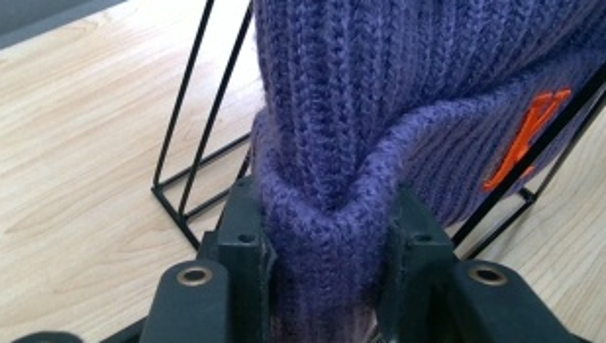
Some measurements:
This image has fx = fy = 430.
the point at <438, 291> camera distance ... 7.5 cm
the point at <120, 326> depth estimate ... 21.7 cm
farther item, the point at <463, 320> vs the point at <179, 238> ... The point at <179, 238>
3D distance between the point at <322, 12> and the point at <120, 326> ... 21.0 cm
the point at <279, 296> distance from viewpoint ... 8.5 cm
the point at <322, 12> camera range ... 6.6 cm
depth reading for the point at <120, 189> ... 26.9 cm
